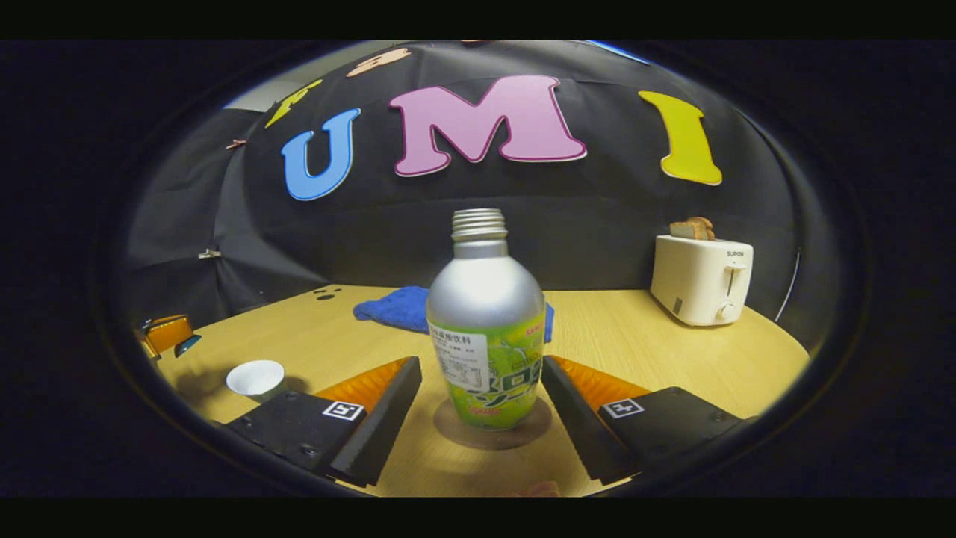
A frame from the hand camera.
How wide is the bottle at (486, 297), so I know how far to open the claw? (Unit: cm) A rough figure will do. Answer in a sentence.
The real-world width of the bottle at (486, 297) is close to 6 centimeters.
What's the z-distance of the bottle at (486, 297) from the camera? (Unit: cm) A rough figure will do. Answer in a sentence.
The bottle at (486, 297) is at a depth of 10 centimeters.
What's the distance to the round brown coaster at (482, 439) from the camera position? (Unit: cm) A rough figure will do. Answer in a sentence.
The round brown coaster at (482, 439) is at a depth of 12 centimeters.
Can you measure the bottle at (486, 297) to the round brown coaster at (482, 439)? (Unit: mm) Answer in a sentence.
The distance separating the bottle at (486, 297) and the round brown coaster at (482, 439) is roughly 121 millimeters.
